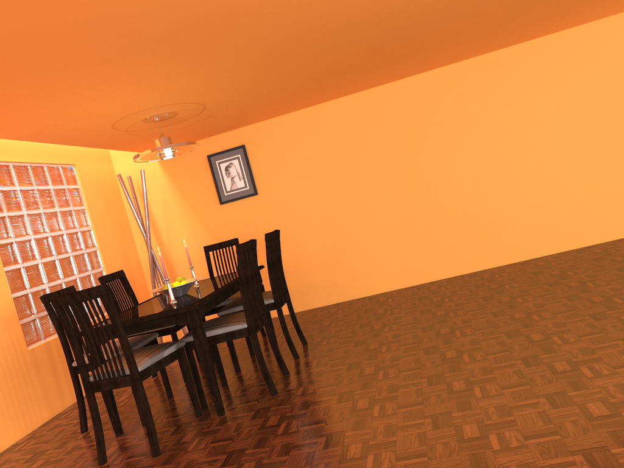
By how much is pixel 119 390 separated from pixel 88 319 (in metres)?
1.54

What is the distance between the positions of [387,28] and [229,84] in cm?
97

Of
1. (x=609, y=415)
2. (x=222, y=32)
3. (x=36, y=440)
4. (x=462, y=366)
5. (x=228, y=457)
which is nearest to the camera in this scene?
(x=609, y=415)

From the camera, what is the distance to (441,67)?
4.43 meters

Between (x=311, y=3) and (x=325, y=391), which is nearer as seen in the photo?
(x=311, y=3)

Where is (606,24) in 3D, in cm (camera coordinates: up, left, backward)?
(163, -229, -419)

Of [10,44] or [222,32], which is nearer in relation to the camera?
[10,44]

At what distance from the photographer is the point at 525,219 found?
14.6 ft

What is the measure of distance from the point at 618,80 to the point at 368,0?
2.80 meters

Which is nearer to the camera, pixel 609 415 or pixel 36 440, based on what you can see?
pixel 609 415

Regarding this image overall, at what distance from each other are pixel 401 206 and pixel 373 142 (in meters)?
0.59

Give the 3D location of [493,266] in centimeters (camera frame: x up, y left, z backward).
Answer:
(-27, -152, -452)

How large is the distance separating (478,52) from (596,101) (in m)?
1.02

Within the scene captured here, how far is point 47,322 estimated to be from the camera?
3694mm

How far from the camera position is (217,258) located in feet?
13.8

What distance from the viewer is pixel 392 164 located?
4.58m

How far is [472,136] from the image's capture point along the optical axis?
14.6 ft

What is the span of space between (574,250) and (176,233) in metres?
3.42

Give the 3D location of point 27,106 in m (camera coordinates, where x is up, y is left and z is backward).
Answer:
(0.62, 1.38, -2.62)

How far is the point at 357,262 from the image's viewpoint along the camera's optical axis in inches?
186

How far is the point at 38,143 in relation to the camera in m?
4.05

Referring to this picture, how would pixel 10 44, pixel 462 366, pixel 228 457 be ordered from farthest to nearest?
pixel 462 366, pixel 228 457, pixel 10 44

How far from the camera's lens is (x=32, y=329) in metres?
3.55
